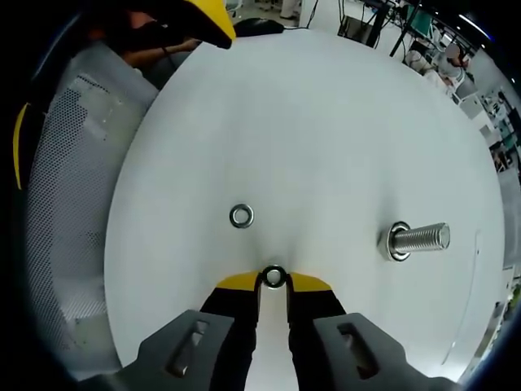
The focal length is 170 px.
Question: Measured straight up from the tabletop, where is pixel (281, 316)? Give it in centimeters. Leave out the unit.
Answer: 0.0

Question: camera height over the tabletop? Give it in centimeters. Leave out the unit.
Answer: 13.1

